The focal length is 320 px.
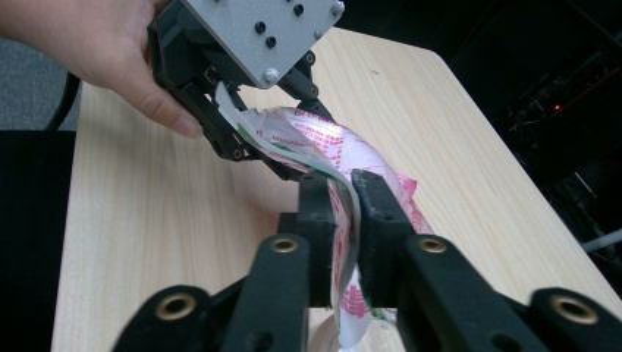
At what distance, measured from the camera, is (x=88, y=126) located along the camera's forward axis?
0.878ft

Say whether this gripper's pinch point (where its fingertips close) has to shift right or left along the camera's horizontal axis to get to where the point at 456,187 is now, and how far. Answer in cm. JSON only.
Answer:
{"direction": "right", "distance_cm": 18.3}

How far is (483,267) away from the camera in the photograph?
35.0 cm

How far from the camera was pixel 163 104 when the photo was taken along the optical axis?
181 millimetres

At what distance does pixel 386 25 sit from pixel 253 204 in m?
1.39

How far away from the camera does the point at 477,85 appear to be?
1465 mm

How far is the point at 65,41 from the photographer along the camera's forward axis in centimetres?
17.7

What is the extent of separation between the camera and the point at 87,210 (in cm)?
23.0

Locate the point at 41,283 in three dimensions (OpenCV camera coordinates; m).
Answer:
(-0.227, 0.092, 0.268)

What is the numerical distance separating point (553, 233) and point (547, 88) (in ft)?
5.22

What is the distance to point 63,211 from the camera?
11.69 inches

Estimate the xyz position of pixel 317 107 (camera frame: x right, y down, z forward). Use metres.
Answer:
(0.005, -0.048, 0.227)

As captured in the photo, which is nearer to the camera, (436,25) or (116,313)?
(116,313)

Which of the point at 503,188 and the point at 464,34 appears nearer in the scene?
the point at 503,188

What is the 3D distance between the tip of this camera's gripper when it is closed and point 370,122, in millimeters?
329

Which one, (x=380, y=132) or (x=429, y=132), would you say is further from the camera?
(x=429, y=132)

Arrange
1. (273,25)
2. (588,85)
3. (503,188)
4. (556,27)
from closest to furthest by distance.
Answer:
(273,25), (503,188), (556,27), (588,85)

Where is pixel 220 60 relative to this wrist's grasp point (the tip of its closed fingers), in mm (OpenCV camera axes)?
(-55, -65, 51)

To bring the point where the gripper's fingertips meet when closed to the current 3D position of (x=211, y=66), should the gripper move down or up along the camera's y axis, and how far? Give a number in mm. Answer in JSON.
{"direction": "up", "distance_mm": 65}

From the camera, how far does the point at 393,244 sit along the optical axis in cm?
7.5

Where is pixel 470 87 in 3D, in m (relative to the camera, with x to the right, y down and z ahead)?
(0.749, -0.415, 1.488)

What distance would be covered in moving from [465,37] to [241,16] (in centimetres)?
155.4

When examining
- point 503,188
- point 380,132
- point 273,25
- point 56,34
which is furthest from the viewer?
point 503,188

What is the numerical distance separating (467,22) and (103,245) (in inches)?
61.45

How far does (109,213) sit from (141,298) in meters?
0.07

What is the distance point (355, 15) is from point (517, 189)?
46.15 inches

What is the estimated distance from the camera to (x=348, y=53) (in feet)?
1.68
